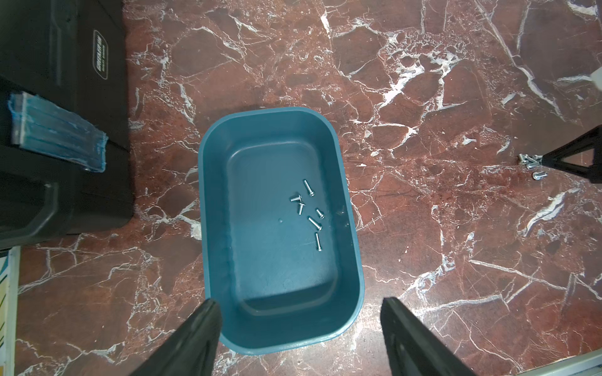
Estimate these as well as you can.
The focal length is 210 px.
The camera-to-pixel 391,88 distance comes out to 348 millimeters.
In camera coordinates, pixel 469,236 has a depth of 308 millimeters.
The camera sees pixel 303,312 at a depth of 265 millimeters.
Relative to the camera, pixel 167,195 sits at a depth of 294 millimeters.
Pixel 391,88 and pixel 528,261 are 316 millimeters apart.
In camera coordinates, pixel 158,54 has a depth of 336 millimeters.
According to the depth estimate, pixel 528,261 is 306 millimeters from the camera.
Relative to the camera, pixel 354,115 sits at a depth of 335 millimeters.
